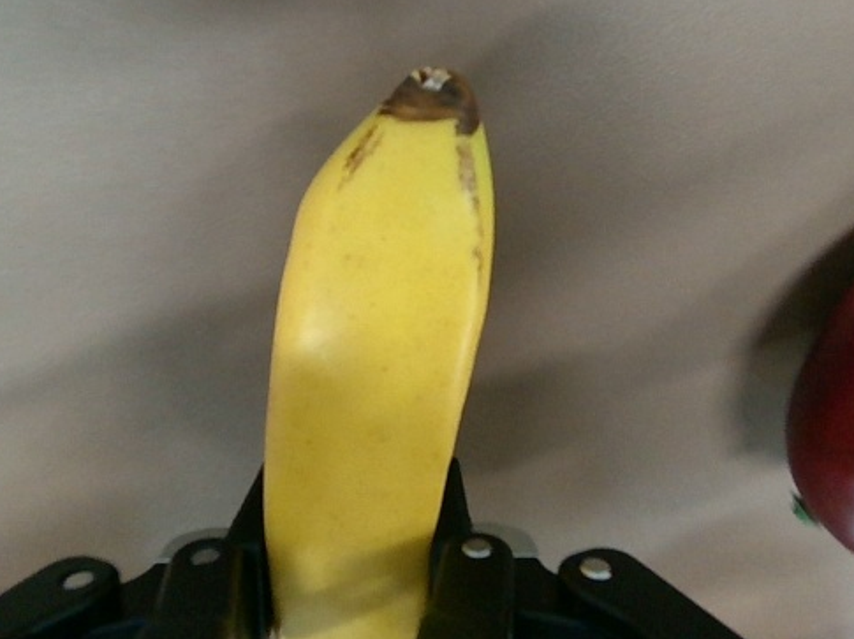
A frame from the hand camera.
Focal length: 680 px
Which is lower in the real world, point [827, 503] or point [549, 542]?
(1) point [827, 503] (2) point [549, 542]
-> (2)
